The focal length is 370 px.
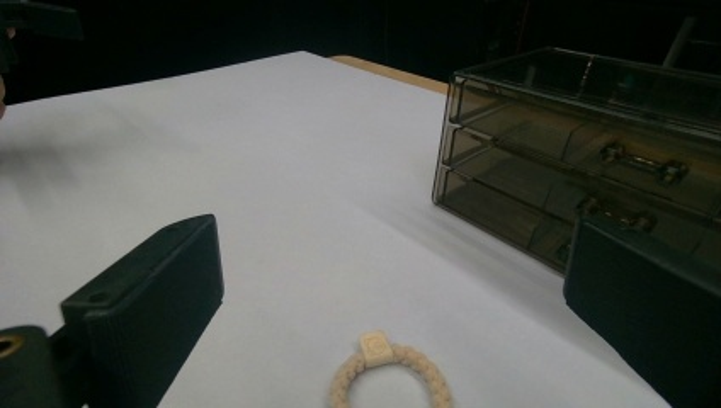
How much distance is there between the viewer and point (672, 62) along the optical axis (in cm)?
125.5

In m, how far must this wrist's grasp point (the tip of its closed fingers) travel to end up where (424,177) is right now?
0.230

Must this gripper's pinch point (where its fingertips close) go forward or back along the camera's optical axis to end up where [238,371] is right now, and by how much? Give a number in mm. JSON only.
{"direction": "forward", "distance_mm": 66}

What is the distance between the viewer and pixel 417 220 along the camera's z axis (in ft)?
0.923

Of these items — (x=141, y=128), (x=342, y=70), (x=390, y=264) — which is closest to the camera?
(x=390, y=264)

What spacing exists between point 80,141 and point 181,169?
0.142 meters

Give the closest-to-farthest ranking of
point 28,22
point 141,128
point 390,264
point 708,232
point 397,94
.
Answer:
1. point 708,232
2. point 390,264
3. point 28,22
4. point 141,128
5. point 397,94

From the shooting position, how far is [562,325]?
0.664ft

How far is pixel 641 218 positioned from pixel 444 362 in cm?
12.6

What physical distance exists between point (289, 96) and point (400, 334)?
1.343 ft

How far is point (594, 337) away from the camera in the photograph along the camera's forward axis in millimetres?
196

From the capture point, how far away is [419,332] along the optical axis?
0.198 m

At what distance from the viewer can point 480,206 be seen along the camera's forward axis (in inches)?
10.41

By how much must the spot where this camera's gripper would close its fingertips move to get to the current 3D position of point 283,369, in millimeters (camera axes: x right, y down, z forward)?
(-46, 74, 67)

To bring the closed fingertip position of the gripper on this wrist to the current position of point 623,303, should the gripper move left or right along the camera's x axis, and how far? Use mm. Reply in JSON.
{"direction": "right", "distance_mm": 44}

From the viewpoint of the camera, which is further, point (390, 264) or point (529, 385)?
point (390, 264)

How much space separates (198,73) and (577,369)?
0.637 meters

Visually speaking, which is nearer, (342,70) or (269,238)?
(269,238)

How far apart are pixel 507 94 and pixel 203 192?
0.244 meters

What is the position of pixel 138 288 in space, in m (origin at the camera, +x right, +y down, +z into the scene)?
(-0.037, 0.014, 0.061)

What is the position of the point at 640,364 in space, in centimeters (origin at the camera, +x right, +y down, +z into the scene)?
(5.5, 3.2, 7.2)

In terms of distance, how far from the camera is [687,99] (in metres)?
0.252

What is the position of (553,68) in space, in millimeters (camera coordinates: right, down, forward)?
(160, -112, 304)

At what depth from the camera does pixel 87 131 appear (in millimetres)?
410

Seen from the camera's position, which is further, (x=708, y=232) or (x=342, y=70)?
(x=342, y=70)

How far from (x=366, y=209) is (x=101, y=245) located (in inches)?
7.44

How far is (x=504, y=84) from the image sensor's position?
0.721 feet
